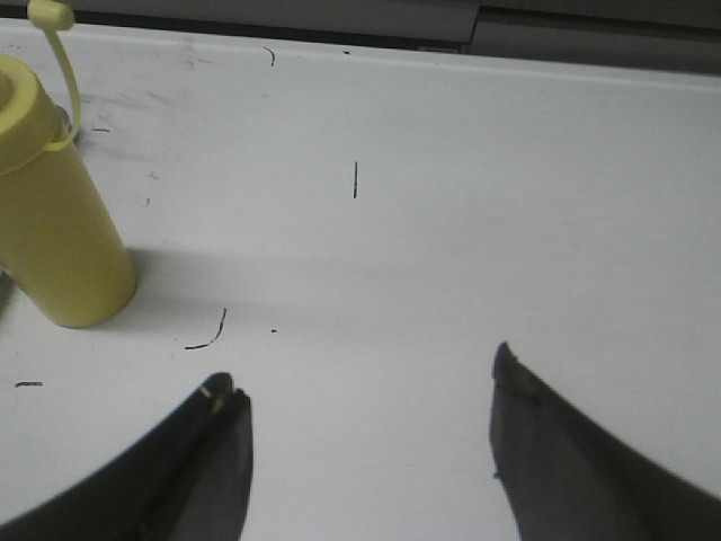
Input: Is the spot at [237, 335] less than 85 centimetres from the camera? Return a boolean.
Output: true
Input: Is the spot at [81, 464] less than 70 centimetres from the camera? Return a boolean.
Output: true
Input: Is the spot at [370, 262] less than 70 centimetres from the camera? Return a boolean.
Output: true
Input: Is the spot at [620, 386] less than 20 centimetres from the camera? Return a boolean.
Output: false
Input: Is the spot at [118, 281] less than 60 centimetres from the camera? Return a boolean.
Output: true
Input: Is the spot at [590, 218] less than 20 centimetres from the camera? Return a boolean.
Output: false
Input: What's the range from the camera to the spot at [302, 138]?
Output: The depth is 46.6 centimetres.
